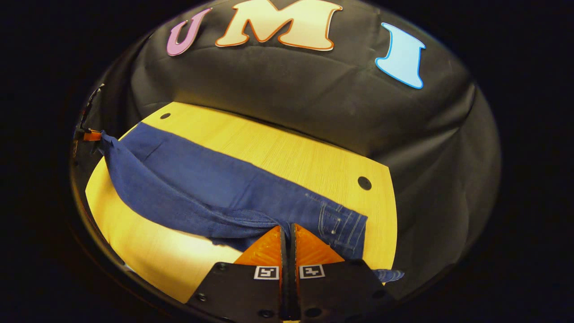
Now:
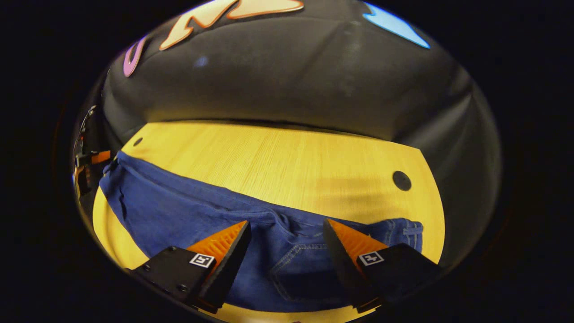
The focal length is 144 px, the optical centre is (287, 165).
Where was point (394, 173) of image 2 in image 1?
[360, 177]
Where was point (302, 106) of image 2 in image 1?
[309, 121]
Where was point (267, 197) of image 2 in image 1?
[277, 173]
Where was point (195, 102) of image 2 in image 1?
[230, 97]
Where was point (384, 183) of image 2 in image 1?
[350, 181]
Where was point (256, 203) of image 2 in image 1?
[269, 175]
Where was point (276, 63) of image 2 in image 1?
[301, 88]
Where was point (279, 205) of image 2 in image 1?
[283, 178]
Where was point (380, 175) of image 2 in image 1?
[349, 176]
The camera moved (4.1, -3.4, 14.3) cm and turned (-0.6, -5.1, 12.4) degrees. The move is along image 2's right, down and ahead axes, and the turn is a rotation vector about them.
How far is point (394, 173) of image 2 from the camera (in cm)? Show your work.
Match in image 1: (360, 177)
Lens distortion: too large to triangulate
Estimated depth: about 23.9 cm
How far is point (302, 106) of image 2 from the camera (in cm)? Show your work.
Match in image 1: (309, 121)
Lens distortion: too large to triangulate
Estimated depth: about 29.6 cm
